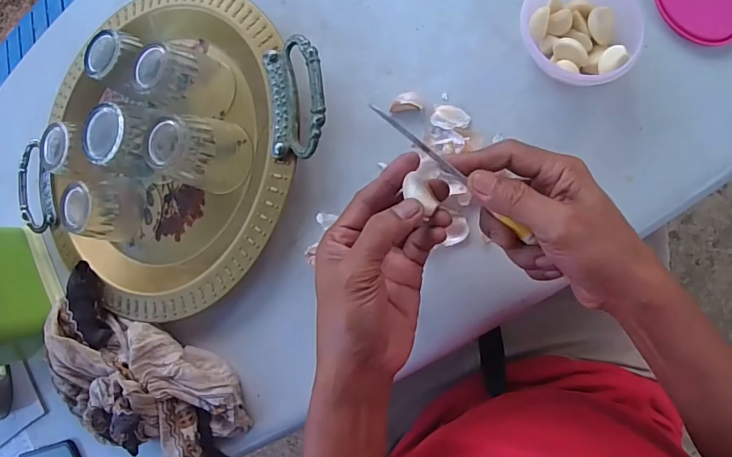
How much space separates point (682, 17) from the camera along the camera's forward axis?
34.3 centimetres

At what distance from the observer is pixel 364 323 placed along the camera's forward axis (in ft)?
1.000

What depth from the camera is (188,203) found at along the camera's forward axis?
465 mm

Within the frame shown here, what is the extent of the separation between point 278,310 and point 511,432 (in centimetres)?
22.8

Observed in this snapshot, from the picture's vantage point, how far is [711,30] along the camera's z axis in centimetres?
33.7

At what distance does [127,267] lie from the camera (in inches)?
19.04

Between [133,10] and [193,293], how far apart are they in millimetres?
305

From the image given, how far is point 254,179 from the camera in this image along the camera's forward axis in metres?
0.448

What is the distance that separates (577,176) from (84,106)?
1.655 ft

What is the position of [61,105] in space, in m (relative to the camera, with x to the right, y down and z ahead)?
(-0.358, -0.137, 0.481)

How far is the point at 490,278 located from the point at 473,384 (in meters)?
0.151

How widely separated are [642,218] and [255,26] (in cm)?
38.0

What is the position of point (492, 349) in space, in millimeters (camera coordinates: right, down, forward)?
(122, 120, 468)

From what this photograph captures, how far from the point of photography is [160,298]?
44.3 cm

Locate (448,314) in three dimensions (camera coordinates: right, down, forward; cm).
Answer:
(6.8, 7.1, 40.3)

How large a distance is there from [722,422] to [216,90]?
51.4 centimetres

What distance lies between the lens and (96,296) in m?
0.459

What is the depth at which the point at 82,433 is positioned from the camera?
1.743ft
